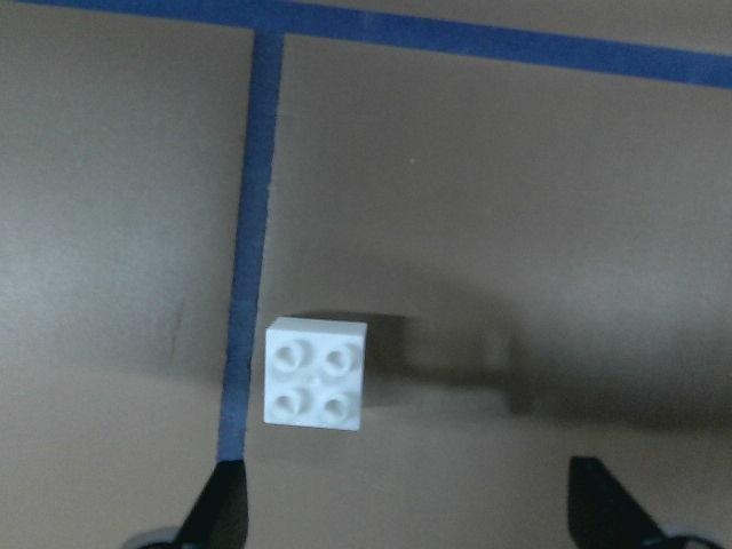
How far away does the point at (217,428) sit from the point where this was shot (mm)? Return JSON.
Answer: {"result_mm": 189}
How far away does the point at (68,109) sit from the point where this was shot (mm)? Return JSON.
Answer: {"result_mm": 176}
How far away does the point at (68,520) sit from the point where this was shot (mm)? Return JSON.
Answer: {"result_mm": 197}
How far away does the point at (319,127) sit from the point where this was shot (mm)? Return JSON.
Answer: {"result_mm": 172}
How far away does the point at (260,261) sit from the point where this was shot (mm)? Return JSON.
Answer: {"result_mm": 179}
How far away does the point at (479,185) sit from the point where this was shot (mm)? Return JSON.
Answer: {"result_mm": 172}
